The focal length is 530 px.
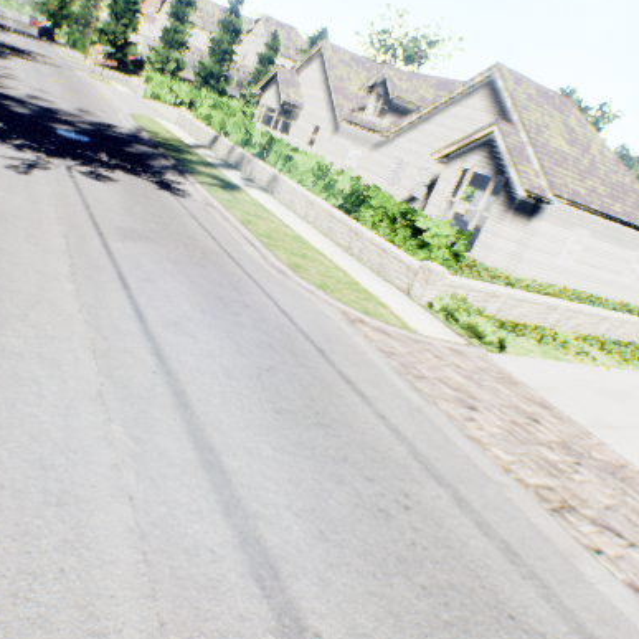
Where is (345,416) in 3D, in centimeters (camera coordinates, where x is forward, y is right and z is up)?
(673, 27, -112)

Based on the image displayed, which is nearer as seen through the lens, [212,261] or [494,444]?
[494,444]

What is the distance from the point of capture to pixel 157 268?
8415mm

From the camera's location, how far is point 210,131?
911 inches

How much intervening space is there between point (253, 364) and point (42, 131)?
11782mm

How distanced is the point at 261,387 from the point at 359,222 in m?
9.74

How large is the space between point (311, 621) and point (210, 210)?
1079 cm

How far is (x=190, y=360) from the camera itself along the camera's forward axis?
20.7ft

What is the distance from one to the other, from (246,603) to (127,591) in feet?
2.72

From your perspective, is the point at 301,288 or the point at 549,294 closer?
the point at 301,288

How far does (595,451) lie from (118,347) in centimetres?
723

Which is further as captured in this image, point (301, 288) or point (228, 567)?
point (301, 288)

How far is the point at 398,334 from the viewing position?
10.2 metres

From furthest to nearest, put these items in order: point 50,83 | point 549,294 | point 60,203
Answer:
point 50,83 > point 549,294 > point 60,203

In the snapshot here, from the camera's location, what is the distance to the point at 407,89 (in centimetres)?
2895

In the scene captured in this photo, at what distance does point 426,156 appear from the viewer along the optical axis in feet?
86.4

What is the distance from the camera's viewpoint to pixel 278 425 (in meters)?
5.95

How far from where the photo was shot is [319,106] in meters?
34.0

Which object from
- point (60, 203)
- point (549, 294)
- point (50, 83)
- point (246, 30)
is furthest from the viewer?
point (246, 30)

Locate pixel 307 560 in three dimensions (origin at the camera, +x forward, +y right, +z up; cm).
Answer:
(451, -13, -185)

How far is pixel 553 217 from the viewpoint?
858 inches

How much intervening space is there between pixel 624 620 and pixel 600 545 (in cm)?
100

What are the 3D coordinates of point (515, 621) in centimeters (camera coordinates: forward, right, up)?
(499, 153, -239)
